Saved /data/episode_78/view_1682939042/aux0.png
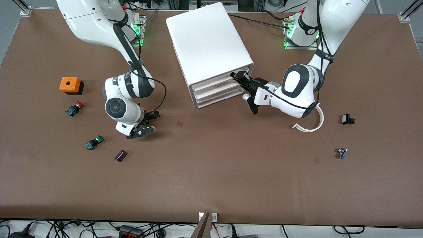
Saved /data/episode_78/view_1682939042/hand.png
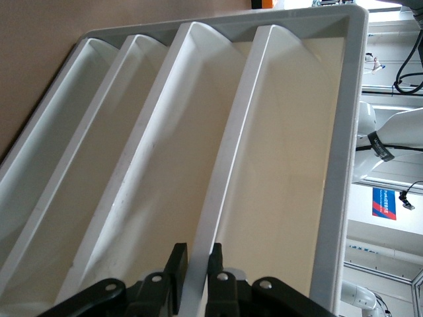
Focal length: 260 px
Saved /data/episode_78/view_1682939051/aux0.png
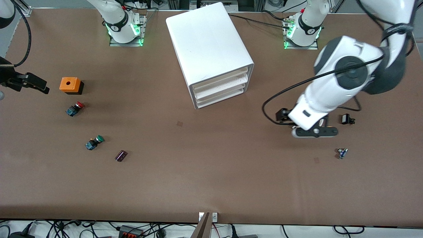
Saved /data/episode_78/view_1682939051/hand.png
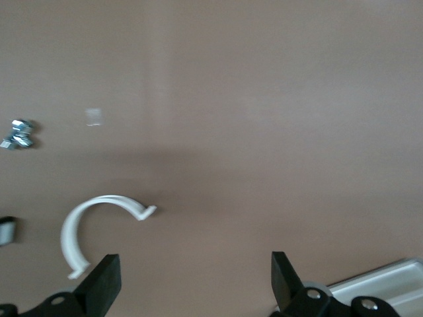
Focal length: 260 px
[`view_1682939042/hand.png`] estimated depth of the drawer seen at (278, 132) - 0.207 meters
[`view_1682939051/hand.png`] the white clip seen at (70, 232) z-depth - 0.461 meters
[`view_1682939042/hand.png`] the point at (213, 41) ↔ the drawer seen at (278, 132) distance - 0.098 meters
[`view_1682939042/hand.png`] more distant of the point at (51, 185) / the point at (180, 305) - The point at (51, 185)
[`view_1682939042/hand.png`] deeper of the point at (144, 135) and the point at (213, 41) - The point at (213, 41)
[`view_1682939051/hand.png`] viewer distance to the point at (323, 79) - 0.437 meters
